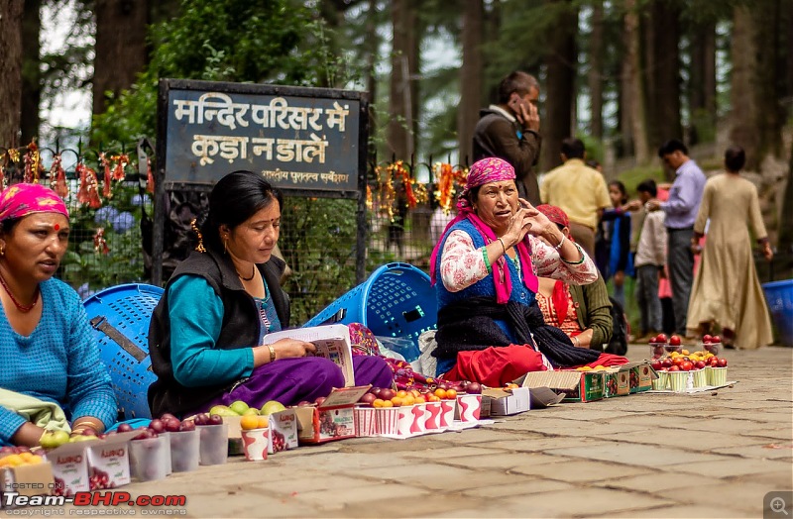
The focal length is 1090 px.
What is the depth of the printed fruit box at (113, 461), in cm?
374.2
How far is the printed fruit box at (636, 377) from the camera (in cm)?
639.8
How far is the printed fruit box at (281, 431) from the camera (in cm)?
447.7
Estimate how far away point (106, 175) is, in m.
8.328
